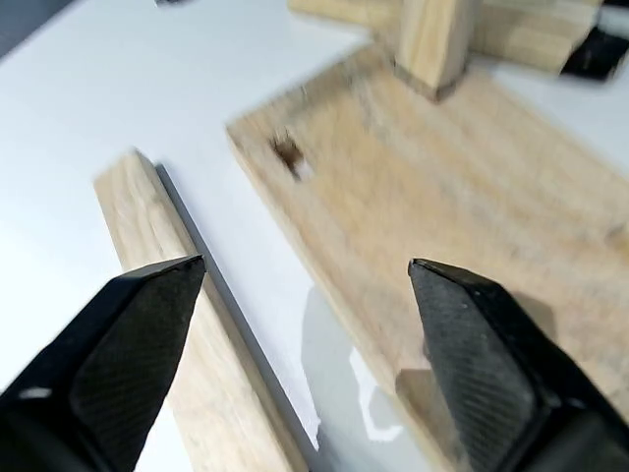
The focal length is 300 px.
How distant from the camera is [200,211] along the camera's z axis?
197mm

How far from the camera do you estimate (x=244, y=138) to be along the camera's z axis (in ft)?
0.615

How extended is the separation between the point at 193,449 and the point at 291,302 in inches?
3.03

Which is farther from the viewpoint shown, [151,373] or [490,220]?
[490,220]

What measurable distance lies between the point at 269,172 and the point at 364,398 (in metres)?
0.129

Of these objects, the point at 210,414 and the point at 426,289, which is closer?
the point at 426,289

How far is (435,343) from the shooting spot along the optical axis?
81 millimetres

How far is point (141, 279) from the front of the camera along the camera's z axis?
69 millimetres

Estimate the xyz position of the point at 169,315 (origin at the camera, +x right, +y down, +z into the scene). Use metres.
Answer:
(-0.039, 0.017, 0.079)

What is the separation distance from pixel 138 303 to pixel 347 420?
107 mm

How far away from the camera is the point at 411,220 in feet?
0.490

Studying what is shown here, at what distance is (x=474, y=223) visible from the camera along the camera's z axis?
0.478 ft

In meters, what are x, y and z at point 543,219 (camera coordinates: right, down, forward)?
(0.109, -0.016, 0.144)

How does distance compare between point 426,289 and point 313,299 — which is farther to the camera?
point 313,299

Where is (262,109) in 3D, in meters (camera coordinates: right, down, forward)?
(-0.035, -0.094, 0.196)

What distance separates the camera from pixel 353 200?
157 millimetres

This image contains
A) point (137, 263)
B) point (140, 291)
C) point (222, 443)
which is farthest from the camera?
point (137, 263)

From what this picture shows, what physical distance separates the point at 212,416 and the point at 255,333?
42mm

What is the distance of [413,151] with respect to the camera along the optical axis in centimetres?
16.8

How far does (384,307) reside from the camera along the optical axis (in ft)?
0.443

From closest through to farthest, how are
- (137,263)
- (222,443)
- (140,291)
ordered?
(140,291)
(222,443)
(137,263)

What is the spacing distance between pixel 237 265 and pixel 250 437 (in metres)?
0.089

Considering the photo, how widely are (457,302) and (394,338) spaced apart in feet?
0.215
